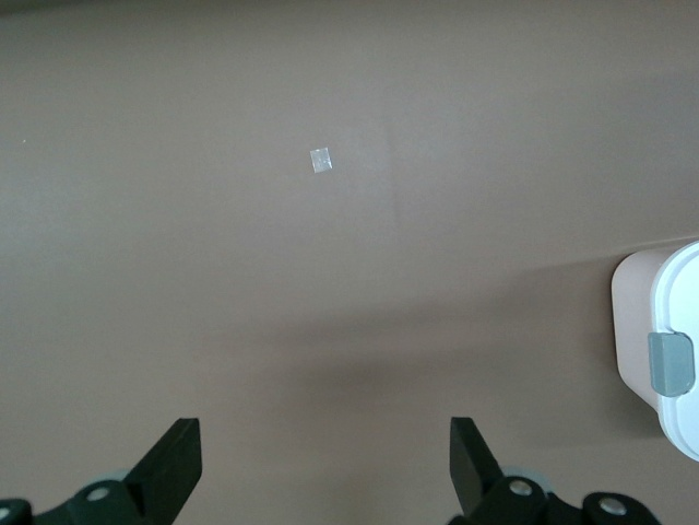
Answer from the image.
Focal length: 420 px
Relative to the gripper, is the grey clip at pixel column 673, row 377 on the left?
No
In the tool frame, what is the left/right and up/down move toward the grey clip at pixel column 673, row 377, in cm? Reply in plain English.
To center the grey clip at pixel column 673, row 377 on the tool axis, the gripper moves 32.6 centimetres to the right and 6.8 centimetres down.
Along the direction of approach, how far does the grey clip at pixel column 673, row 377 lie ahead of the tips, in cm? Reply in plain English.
The approach-axis offset between the TCP and the grey clip at pixel column 673, row 377 is 24.5 centimetres.
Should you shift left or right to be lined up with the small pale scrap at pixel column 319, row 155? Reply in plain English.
Measured against the claw, the small pale scrap at pixel column 319, row 155 lies left.
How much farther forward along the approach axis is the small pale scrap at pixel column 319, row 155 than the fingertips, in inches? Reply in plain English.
The along-axis distance from the fingertips to the small pale scrap at pixel column 319, row 155 works out to 16.0 inches.
